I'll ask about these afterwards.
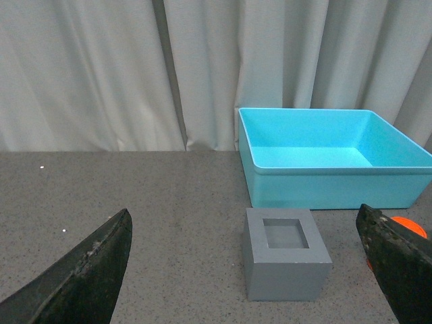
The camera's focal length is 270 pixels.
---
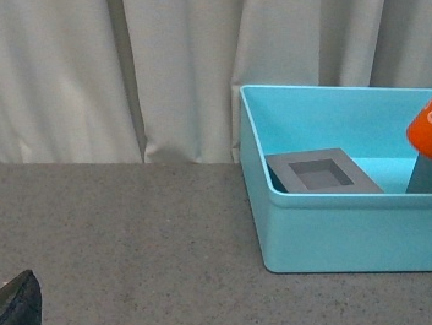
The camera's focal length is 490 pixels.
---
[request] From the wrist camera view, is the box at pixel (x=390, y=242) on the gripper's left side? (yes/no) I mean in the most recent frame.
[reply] no
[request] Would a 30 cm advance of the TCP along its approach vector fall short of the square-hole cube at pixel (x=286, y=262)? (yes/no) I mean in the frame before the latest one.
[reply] no
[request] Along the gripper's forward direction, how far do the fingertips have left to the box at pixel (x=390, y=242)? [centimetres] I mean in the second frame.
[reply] Around 29.4 cm forward.
